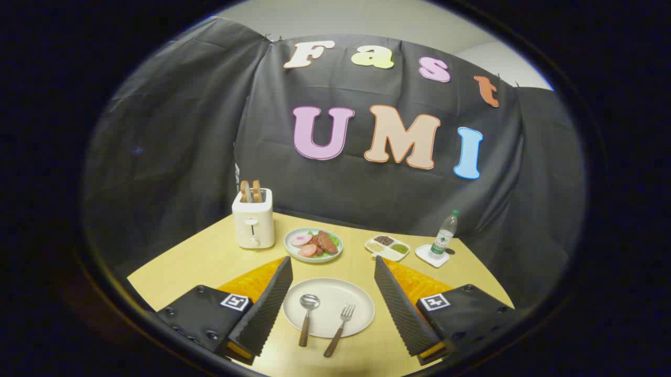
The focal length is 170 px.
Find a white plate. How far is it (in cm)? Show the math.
Pixel: (301, 231)
Edge pixels: (284, 245), (343, 245)
Size in pixels = 343 - 284 = 59 px
Physical size ≈ 21.1 cm
Depth = focal length * physical size / size in pixels = 170 * 21.1 / 59 = 60.8 cm
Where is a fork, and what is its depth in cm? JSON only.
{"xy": [346, 315], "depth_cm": 29.7}
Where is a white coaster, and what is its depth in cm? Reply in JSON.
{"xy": [422, 252], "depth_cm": 63.7}
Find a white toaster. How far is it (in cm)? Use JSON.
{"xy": [252, 213], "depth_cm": 45.1}
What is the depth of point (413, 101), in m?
0.706
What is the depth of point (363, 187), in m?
0.862
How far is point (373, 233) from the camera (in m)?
0.796
